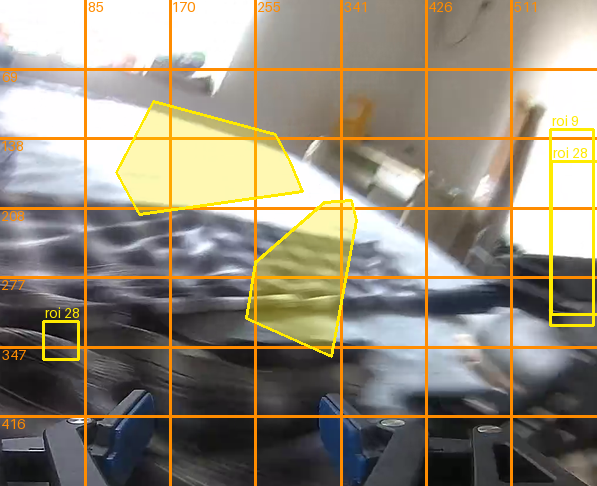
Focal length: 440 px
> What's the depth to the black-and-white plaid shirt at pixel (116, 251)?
355 millimeters
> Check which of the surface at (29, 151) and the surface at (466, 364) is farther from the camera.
the surface at (29, 151)
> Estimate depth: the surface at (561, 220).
1786 millimeters
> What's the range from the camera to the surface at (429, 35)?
2556 millimeters
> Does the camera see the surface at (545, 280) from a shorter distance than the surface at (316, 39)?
yes
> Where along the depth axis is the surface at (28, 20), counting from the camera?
1815 millimeters
